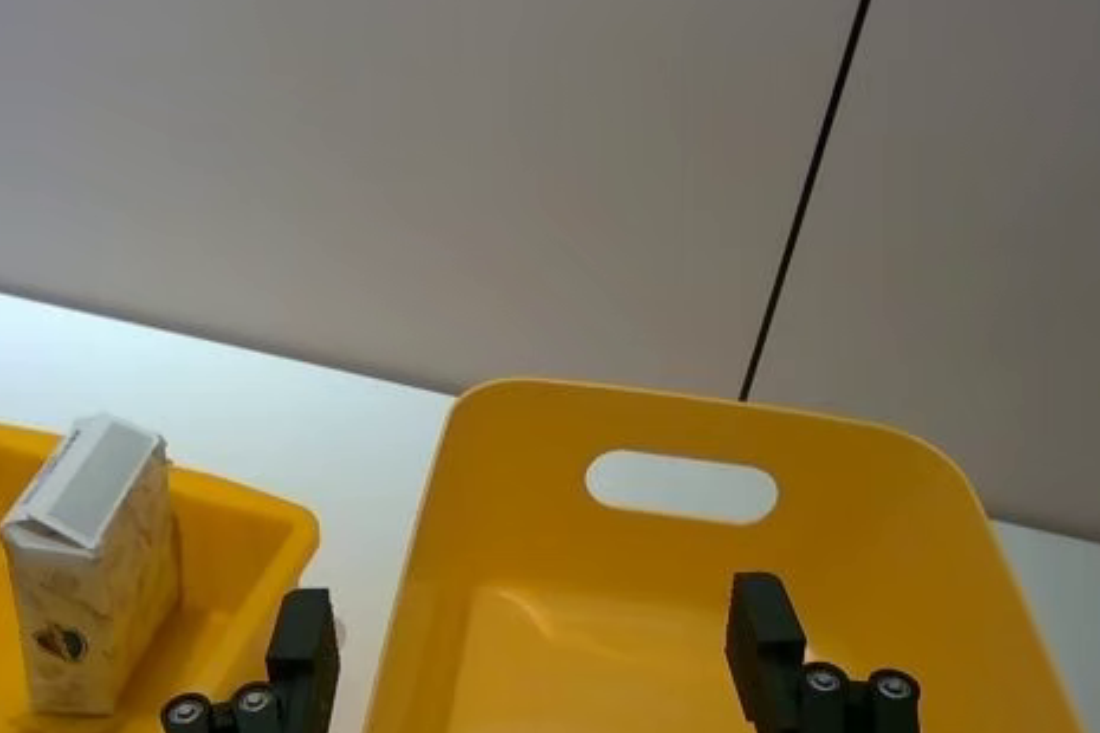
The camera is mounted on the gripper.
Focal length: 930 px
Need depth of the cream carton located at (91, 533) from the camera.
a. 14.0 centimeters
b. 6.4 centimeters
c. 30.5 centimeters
c
